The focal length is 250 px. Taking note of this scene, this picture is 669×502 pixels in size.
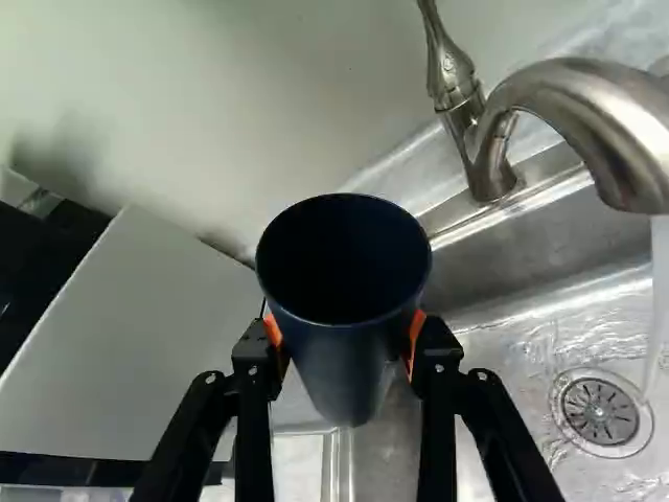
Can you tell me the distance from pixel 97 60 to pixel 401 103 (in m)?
0.41

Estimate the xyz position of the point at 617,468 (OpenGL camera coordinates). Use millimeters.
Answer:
(349, -264, -298)

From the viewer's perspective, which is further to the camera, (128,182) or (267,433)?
(128,182)

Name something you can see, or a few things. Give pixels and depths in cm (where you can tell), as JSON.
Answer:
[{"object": "drain", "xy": [597, 412], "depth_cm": 33.6}, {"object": "dark navy cup", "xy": [343, 356]}, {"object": "sink", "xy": [526, 361], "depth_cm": 40.8}, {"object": "faucet", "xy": [585, 106], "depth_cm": 11.8}]

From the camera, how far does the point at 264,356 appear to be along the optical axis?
0.402ft

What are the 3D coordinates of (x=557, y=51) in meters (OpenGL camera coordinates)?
(0.262, 0.258, -0.293)

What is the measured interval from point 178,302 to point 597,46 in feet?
2.22

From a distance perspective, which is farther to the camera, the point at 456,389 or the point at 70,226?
the point at 70,226

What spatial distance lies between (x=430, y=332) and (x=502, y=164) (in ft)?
0.82

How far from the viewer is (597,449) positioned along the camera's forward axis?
12.55 inches

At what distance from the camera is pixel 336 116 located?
372 millimetres

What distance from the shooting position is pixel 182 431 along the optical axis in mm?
95

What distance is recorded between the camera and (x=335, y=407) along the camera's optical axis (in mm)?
145

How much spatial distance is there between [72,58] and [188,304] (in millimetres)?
373

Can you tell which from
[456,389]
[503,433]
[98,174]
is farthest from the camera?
[98,174]

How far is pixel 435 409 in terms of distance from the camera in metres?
0.10

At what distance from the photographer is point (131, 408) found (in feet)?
1.03

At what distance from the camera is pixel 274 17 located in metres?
0.28
